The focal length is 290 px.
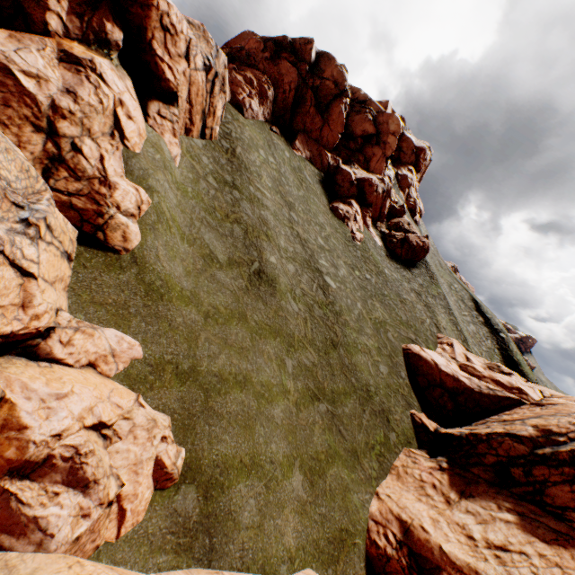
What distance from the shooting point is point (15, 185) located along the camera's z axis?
754 centimetres

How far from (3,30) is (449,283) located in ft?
219

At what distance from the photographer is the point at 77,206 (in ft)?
34.9

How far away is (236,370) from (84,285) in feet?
24.2

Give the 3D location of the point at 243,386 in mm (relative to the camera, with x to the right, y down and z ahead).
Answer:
(-2112, 4813, 13938)

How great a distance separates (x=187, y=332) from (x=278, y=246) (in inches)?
442

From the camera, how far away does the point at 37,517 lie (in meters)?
6.64

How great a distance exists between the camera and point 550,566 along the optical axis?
39.6 feet

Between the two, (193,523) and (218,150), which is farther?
(218,150)

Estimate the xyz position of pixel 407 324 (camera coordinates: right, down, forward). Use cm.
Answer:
(1302, 405, 3120)

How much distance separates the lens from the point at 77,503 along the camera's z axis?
7289mm

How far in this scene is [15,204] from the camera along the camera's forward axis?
6949 mm

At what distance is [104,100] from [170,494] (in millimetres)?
15692

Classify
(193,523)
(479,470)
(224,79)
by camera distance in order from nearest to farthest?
(193,523)
(479,470)
(224,79)

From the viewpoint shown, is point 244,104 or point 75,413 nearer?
point 75,413

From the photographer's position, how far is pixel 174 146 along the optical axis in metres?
17.1

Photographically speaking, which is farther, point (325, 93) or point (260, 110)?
point (325, 93)

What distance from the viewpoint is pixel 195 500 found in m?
10.2

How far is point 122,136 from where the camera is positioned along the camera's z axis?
1338 cm

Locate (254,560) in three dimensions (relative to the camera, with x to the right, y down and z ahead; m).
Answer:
(-1.21, 10.05, 10.59)

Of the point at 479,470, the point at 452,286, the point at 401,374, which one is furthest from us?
the point at 452,286

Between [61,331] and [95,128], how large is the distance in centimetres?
882

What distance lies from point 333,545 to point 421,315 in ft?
87.4
